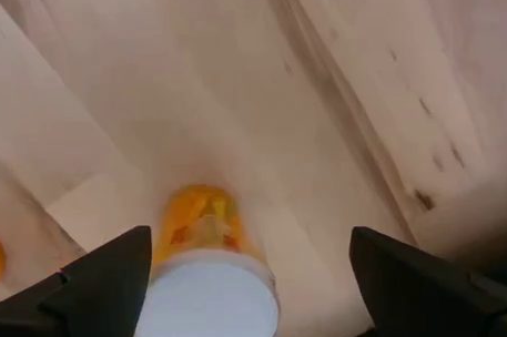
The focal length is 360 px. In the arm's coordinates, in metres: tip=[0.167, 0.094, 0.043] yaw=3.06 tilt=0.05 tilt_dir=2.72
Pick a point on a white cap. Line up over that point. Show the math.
White cap: at (204, 282)
Spot straight below the gripper: (236, 167)
Offset right in the image ~ -0.015 m
Offset up in the image ~ -0.008 m
Image right, in the arm's axes = (cos(yaw), sin(yaw)) = (cos(3.06), sin(3.06)) = (-0.997, 0.082)
Image up, in the arm's axes = (-sin(yaw), cos(yaw)) = (-0.082, -0.997)
Move = offset right * image right + offset up * image up = -0.015 * (-0.997, 0.082) + (-0.008) * (-0.082, -0.997) = (0.016, 0.007) m
Target = tip + move = (0.167, 0.094) + (0.016, 0.007) = (0.183, 0.101) m
Distance to move = sqrt(0.016**2 + 0.007**2) = 0.017 m
Lined up to begin with (within 0.02 m)? 0.017 < 0.02, so yes
